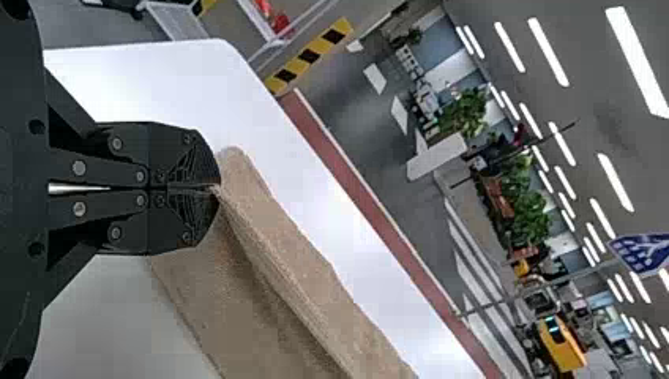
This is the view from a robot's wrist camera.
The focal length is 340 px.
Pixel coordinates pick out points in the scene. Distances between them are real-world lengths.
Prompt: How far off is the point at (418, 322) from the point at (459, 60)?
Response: Around 38.9 ft.

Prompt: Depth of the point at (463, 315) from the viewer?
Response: Around 11.7 ft.

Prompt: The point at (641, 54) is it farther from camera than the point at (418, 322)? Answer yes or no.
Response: Yes.

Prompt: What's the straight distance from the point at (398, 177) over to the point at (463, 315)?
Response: Around 6.0 ft.

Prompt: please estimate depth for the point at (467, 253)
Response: Around 18.7 ft.

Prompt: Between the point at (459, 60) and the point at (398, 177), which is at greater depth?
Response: The point at (459, 60).

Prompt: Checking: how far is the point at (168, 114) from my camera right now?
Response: Around 1.2 ft.

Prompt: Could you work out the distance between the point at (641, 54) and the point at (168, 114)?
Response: Around 14.2 ft.

